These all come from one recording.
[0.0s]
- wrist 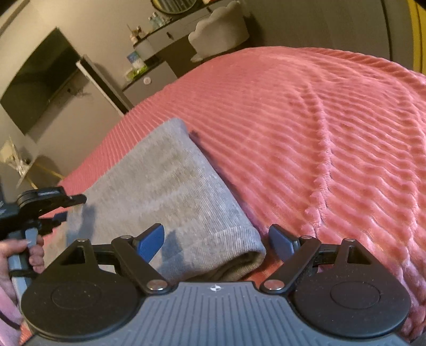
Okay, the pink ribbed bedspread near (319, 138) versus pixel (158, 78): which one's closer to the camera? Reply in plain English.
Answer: The pink ribbed bedspread near (319, 138) is nearer the lens.
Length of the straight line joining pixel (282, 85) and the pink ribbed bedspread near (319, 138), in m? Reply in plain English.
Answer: I'd say 0.151m.
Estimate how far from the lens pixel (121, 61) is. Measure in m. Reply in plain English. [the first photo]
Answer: Somewhere near 1.357m.
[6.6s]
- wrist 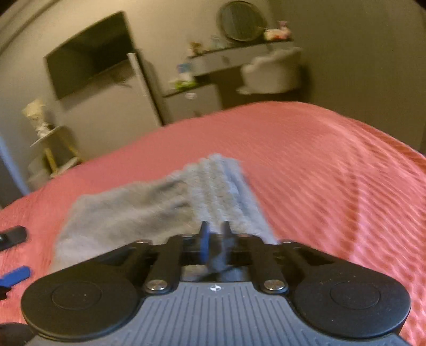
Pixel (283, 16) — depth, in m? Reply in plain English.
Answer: It's about 1.157m away.
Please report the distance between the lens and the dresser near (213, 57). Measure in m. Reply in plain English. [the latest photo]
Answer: The depth is 1.247m.
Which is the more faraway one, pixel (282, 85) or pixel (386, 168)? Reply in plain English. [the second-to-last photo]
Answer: Pixel (282, 85) sits farther back.
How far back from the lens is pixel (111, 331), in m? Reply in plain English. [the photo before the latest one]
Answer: Roughly 0.037m from the viewpoint.
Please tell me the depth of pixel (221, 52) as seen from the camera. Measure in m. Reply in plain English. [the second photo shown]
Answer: 1.232m.
